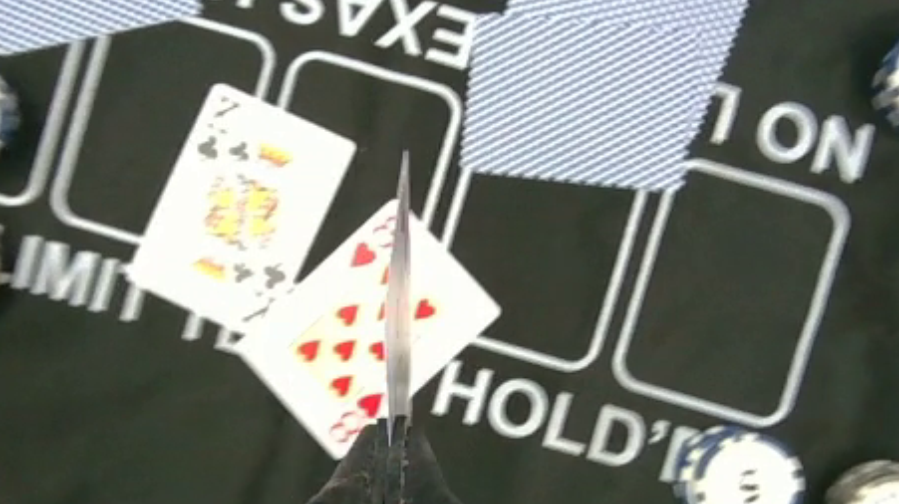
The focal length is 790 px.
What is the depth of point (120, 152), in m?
0.316
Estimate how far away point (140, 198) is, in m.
0.316
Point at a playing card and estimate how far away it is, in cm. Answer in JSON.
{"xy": [258, 174], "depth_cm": 31.4}
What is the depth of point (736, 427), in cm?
30.8
